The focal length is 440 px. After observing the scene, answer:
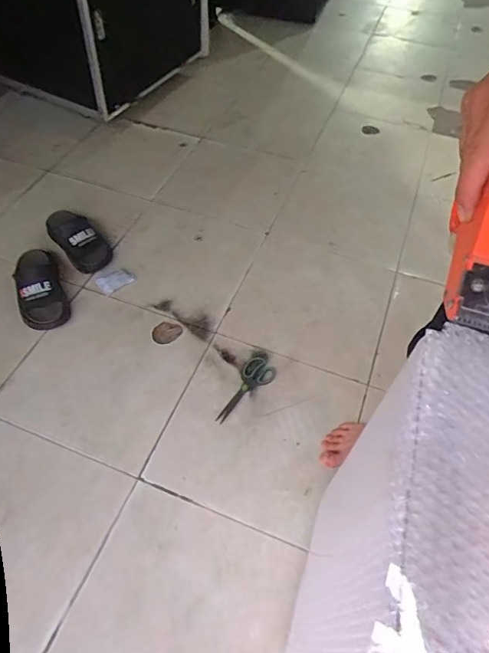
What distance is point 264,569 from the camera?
822 millimetres

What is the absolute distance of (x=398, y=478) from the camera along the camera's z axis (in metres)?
0.370

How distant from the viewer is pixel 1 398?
98.6 cm

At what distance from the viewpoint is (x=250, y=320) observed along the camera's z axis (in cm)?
114.7

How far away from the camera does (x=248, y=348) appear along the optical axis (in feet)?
3.605

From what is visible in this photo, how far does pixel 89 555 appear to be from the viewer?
817mm

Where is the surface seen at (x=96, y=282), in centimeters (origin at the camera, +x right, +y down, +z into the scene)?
(-40.2, -12.0, 118.8)

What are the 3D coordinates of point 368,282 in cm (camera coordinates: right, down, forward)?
(35.2, -12.5, 124.2)

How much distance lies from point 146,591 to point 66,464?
0.991 feet

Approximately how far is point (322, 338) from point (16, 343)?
0.776m

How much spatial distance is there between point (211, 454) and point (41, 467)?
1.171 ft

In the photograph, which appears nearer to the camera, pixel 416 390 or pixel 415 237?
pixel 416 390

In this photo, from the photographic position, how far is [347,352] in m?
1.108

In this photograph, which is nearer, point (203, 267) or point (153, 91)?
point (203, 267)

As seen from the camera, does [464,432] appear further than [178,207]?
No

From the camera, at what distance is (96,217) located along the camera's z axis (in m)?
1.343

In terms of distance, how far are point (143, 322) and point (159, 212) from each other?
0.430 meters

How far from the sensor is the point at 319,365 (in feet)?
3.569

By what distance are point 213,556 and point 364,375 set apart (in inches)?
20.88

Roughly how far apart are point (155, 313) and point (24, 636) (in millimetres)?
717

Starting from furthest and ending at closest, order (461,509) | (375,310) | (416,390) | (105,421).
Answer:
(375,310) → (105,421) → (416,390) → (461,509)

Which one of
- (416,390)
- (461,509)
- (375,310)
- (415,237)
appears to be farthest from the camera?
(415,237)

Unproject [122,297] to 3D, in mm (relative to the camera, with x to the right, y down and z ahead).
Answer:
(-330, -78, 1175)
